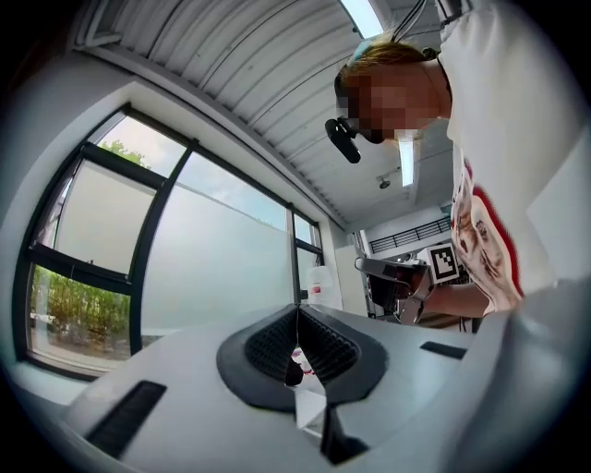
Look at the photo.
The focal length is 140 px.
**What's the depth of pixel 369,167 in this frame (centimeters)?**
203.1 cm.

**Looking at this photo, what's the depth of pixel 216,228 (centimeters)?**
130.9 cm.

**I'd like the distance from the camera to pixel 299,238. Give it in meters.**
2.483 m.

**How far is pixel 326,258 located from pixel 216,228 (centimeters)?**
201.8 cm.

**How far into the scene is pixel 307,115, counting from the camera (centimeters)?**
137.3 cm.

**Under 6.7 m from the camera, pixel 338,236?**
Yes.

